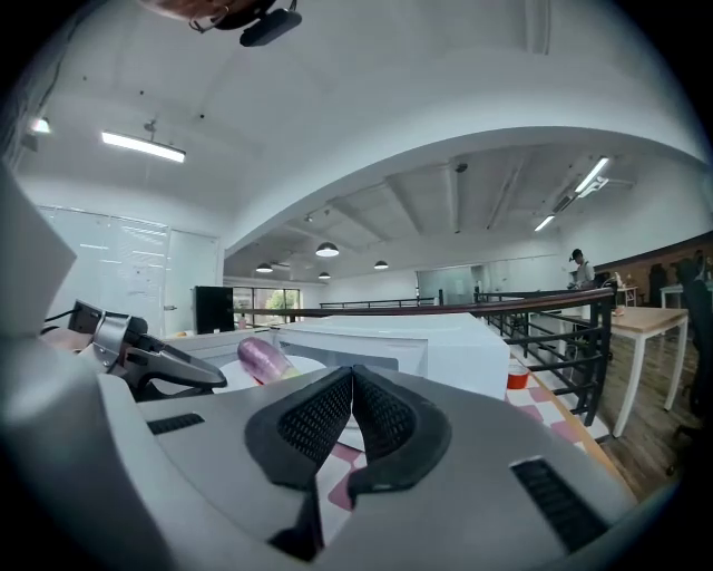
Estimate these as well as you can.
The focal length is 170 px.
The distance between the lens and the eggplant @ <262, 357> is 0.18 m.
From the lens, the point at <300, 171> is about 1.78 m away.
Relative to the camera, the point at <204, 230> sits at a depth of 2.47 m.
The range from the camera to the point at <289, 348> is 0.40 m.
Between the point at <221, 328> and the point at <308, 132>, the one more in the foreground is the point at <221, 328>.
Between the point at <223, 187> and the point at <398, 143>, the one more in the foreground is the point at <398, 143>.
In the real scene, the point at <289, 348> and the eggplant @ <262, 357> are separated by 0.24 m, point to point.
